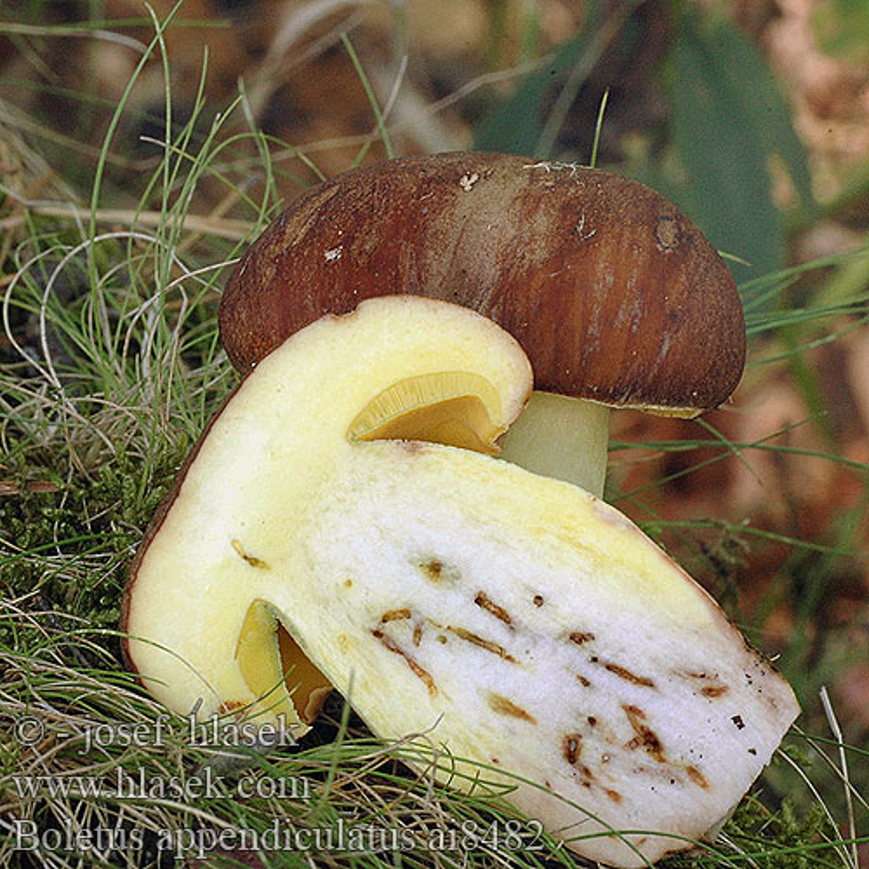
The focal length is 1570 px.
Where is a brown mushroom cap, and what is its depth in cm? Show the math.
Position in the image: (511, 268)
Opposite edges: (261, 237), (741, 310)
Size in the image = √((741 − 261)² + (310 − 237)²) = 486 px
True size ≈ 8.9 cm
Depth = focal length × true size / size in the image = 1570 × 8.9 / 486 = 28.8 cm
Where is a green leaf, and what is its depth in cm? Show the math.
Position in the image: (734, 143)
Opposite edges: (706, 21), (758, 271)
Size in the image = √((758 − 706)² + (271 − 21)²) = 255 px
True size ≈ 8.1 cm
Depth = focal length × true size / size in the image = 1570 × 8.1 / 255 = 49.9 cm
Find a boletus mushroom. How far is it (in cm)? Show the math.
Position in the image: (445, 588)
Opposite edges: (200, 442), (753, 776)
Size in the image = √((753 − 200)² + (776 − 442)²) = 646 px
True size ≈ 11.4 cm
Depth = focal length × true size / size in the image = 1570 × 11.4 / 646 = 27.7 cm
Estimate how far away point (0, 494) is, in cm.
33.2
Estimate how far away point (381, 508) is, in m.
0.278
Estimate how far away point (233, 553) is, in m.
0.277
